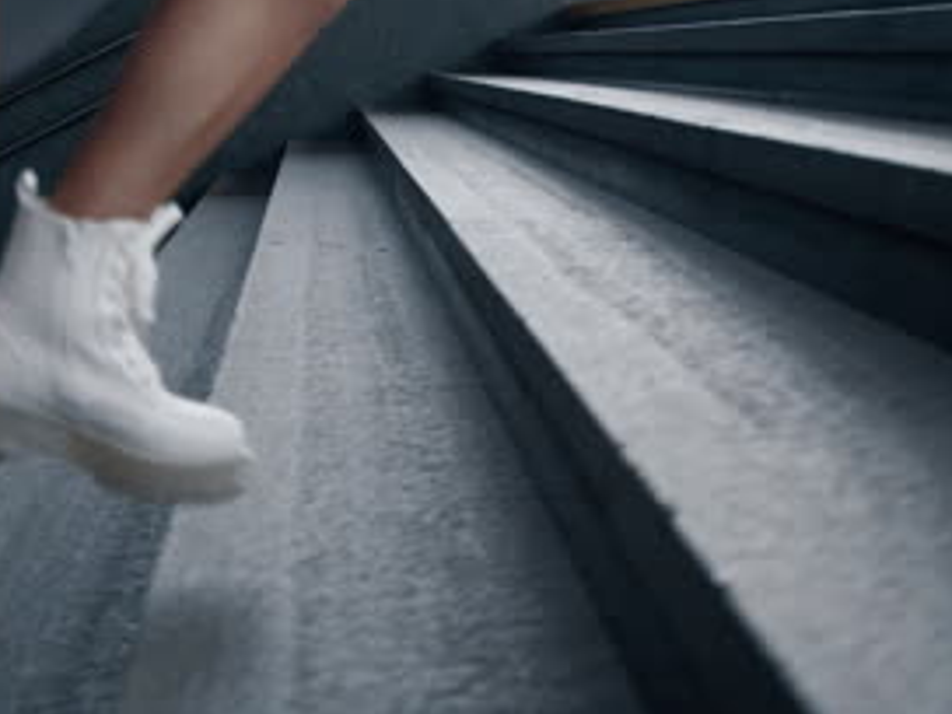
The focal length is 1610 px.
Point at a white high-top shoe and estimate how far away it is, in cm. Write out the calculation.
Pixel: (82, 362)
Endpoints: (5, 250), (187, 498)
Size in the image = √((187 − 5)² + (498 − 250)²) = 308 px
Actual size ≈ 24.9 cm
Depth = focal length × actual size / size in the image = 1610 × 24.9 / 308 = 130.2 cm
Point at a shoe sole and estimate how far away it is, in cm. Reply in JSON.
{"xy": [75, 449], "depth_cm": 132.1}
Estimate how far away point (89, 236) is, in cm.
128.8
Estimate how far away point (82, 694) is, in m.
1.367
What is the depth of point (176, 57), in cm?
131.2
